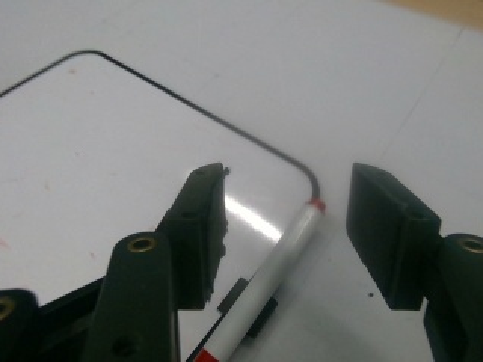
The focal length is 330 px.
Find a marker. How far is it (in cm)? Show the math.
Position in the image: (219, 347)
Endpoints: (252, 276), (274, 292)
Apparent size = √((274 - 252)² + (292 - 276)²) = 27 px
Real size ≈ 1.1 cm
Distance = focal length × real size / apparent size = 330 × 1.1 / 27 = 13.4 cm
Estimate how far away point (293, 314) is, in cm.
13.5
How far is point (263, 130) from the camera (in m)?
0.193
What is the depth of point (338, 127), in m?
0.193
